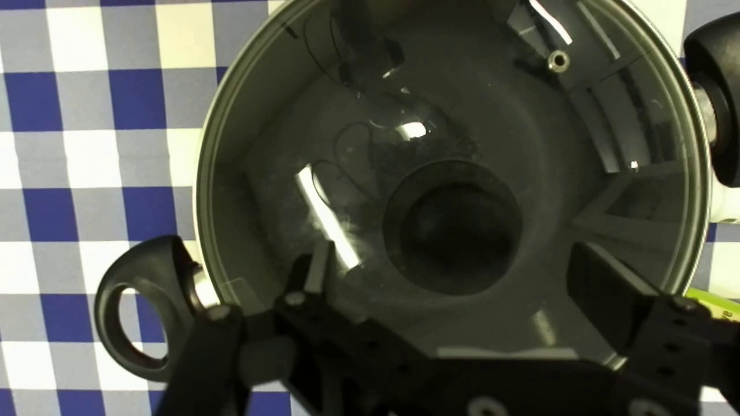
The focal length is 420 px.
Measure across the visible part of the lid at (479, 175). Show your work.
Physical span ≈ 25.0 cm
Opposite edges: (198, 167), (706, 183)
Span in the image = sqrt((706 - 198)^2 + (183 - 167)^2) = 508 px
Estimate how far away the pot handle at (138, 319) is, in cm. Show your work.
Physical span ≈ 7.4 cm
Opposite edges: (121, 365), (172, 236)
Span in the image = sqrt((172 - 121)^2 + (365 - 236)^2) = 139 px
Distance = focal length * physical span / span in the image = 420 * 7.4 / 139 = 22.4 cm
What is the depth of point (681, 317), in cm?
10.9
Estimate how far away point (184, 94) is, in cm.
31.2
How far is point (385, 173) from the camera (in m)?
0.31
